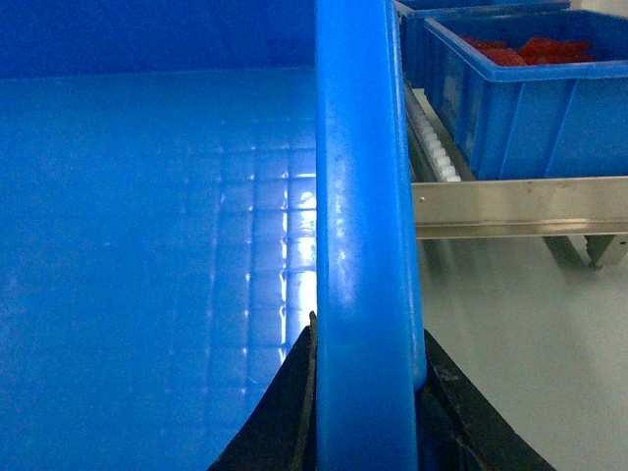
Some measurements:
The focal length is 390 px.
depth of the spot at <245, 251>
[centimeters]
23.9 centimeters

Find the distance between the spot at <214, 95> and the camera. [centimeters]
27.9 centimeters

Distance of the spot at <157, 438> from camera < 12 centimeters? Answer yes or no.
no

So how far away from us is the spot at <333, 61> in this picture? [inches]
3.4 inches

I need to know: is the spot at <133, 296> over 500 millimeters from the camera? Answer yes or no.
no

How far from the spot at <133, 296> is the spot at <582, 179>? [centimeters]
59.9 centimeters

